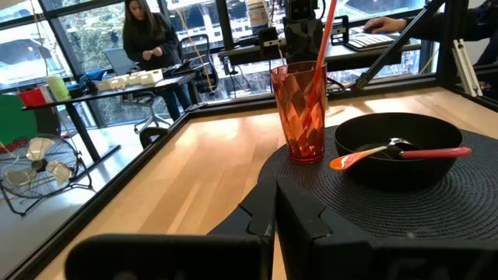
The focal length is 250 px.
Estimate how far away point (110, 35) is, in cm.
343.7
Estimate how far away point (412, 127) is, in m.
0.42
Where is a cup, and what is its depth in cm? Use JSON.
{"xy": [301, 100], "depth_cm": 40.1}
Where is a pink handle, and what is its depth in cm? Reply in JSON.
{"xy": [450, 152], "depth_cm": 26.6}
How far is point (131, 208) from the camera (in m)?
0.43
